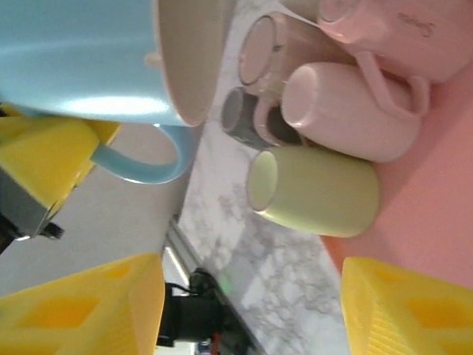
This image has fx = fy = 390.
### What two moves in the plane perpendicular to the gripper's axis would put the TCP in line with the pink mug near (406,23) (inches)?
Right 4.2 inches, up 0.9 inches.

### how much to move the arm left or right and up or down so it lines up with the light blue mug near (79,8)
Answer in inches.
Left 2.1 inches, up 2.2 inches.

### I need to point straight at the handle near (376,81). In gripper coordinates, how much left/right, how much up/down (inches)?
Right 3.7 inches, down 0.8 inches.

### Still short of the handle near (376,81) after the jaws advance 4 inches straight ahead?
Yes.

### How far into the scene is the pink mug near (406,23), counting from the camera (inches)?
10.7 inches.

